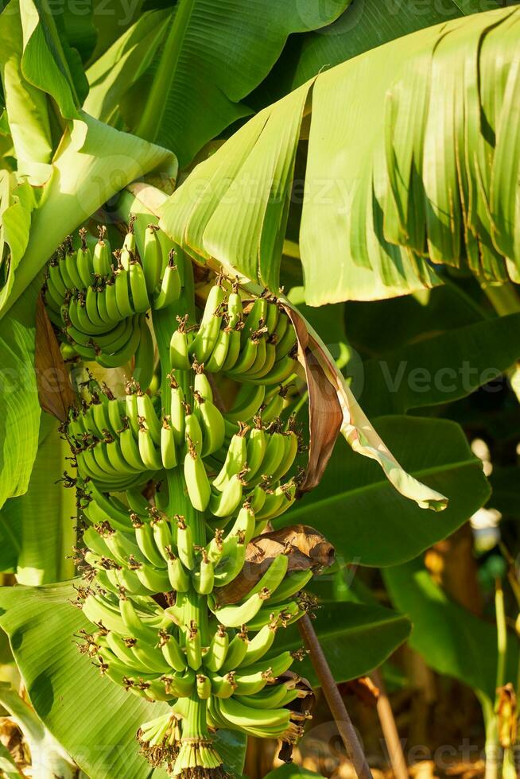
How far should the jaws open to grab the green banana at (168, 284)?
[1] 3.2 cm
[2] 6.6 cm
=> 1
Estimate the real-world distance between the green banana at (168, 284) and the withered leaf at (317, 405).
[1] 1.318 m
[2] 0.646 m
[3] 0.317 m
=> 3
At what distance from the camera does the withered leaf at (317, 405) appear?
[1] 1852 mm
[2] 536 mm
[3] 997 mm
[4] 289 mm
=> 1
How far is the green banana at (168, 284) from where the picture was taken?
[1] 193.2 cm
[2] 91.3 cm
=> 1
